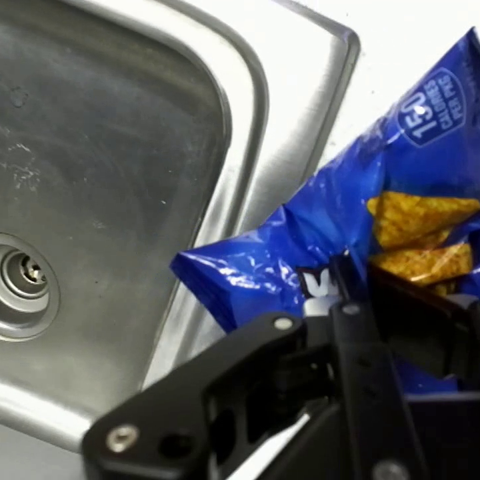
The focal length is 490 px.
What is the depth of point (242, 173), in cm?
27.5
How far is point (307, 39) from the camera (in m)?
0.245
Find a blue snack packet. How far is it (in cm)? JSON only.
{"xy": [391, 205], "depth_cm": 14.9}
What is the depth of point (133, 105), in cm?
39.7
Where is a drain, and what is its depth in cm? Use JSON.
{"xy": [3, 284], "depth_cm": 50.9}
